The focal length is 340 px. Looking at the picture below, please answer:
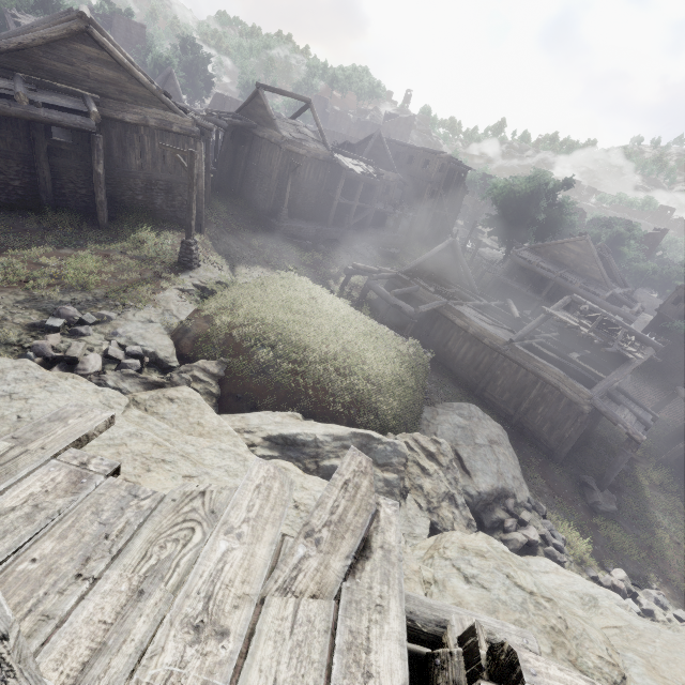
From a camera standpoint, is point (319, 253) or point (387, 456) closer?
point (387, 456)

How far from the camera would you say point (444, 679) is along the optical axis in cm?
220

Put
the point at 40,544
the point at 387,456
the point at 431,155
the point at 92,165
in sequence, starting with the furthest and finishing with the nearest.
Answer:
the point at 431,155 → the point at 92,165 → the point at 387,456 → the point at 40,544

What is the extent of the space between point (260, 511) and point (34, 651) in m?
1.44

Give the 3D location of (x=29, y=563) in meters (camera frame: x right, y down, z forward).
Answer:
(-1.91, 1.35, 2.09)

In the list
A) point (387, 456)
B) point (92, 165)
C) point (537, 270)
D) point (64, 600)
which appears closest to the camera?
point (64, 600)

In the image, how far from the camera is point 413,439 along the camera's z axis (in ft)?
38.2

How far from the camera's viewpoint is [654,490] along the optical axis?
18.1m

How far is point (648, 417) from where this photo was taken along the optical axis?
683 inches

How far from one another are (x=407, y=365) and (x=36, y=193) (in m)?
18.9

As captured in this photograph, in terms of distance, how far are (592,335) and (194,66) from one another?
80.3 metres

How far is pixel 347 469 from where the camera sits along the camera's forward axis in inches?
121

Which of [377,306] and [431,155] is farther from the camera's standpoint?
[431,155]

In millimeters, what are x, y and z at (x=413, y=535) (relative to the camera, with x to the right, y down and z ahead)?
(1953, 5301, 9398)

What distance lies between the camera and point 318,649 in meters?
2.09

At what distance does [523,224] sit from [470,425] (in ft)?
124

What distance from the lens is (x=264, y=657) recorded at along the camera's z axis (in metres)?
1.98

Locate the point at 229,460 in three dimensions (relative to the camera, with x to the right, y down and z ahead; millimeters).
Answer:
(-2435, 2551, 7387)

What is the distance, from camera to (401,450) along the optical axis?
1034 centimetres

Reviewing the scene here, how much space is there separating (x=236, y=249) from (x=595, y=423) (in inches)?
989

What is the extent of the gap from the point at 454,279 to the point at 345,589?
29.8 meters

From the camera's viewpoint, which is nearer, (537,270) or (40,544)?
(40,544)

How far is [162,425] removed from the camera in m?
7.91
